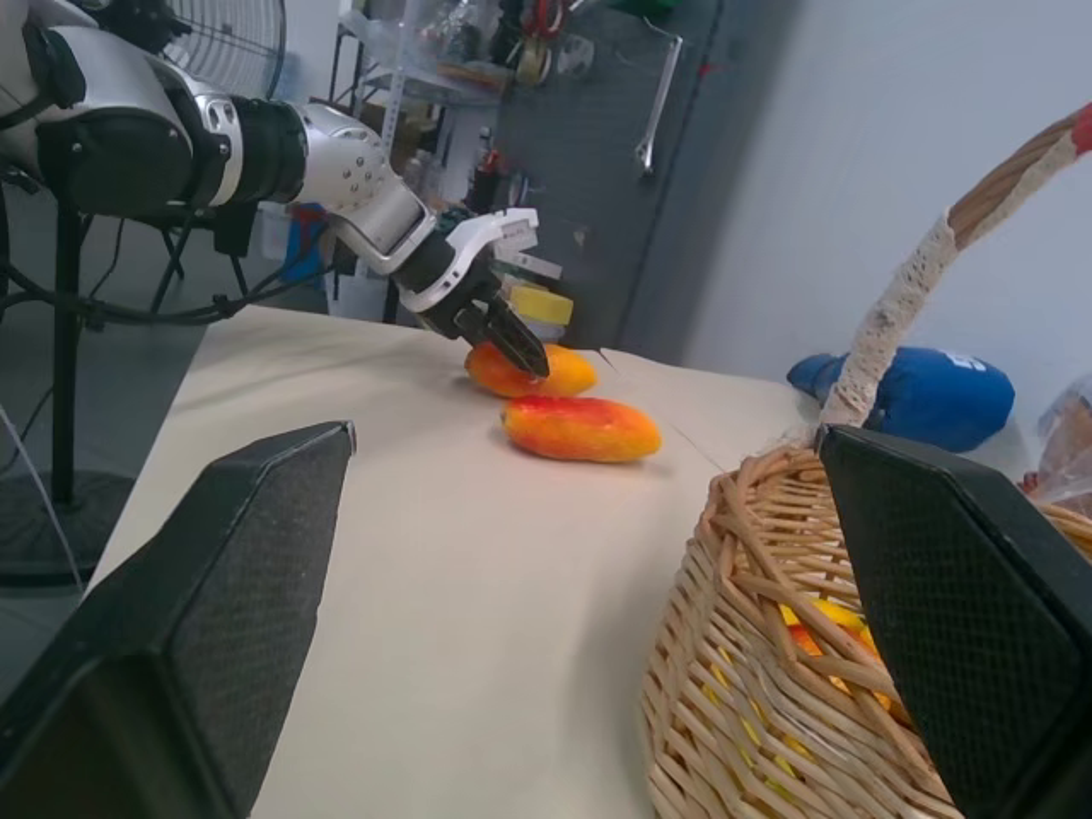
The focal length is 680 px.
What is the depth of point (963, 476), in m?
0.072
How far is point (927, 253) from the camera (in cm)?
23.8
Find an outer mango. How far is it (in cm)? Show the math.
Position in the image: (601, 430)
Edges: (503, 426), (657, 432)
Size in the image = √((657 - 503)² + (432 - 426)²) = 154 px
Physical size ≈ 10.8 cm
Depth = focal length · physical size / size in the image = 680 · 10.8 / 154 = 47.7 cm
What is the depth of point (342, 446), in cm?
9.6
